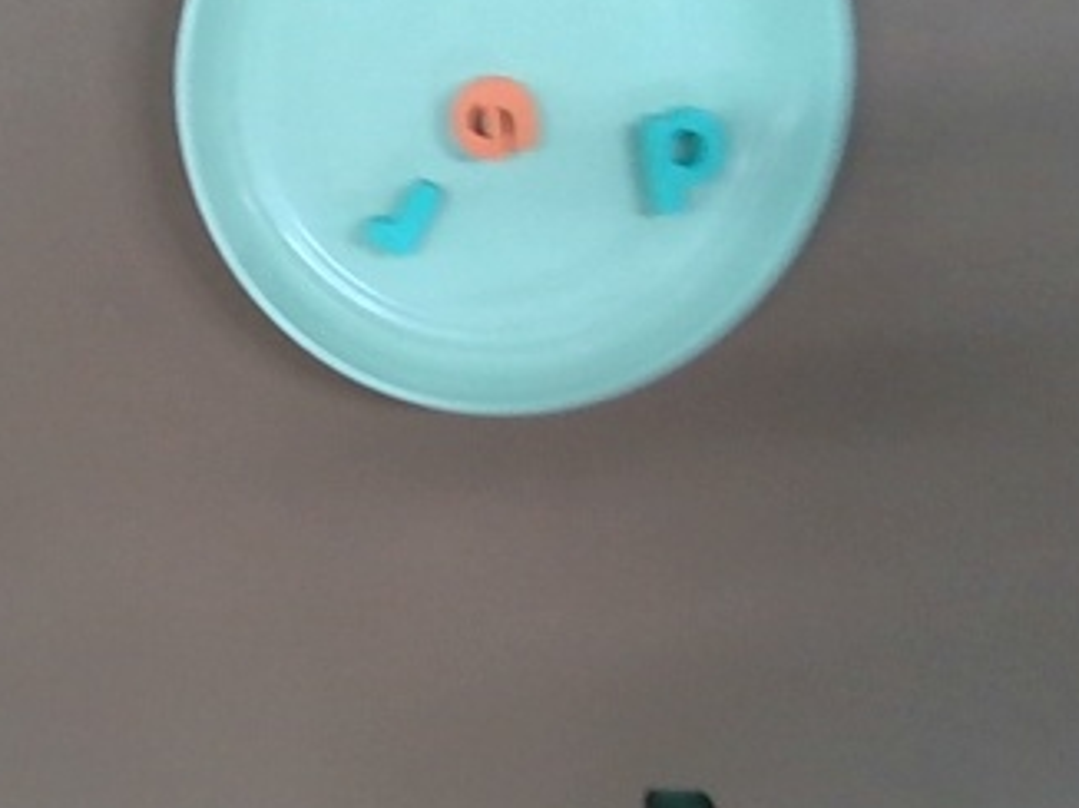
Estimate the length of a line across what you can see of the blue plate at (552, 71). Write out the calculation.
Real size ~ 19.8 cm
Edge pixels: (177, 71), (852, 71)
Size in the image = 852 - 177 = 675 px
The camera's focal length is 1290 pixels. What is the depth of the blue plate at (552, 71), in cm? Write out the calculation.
Distance from the camera = focal length * real size / size in the image = 1290 * 19.8 / 675 = 37.8 cm
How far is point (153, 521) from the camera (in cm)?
43.8
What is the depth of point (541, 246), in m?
0.411
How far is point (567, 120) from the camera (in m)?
0.399
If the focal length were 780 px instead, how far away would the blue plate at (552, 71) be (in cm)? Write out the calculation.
Distance from the camera = focal length * real size / size in the image = 780 * 19.8 / 675 = 22.9 cm
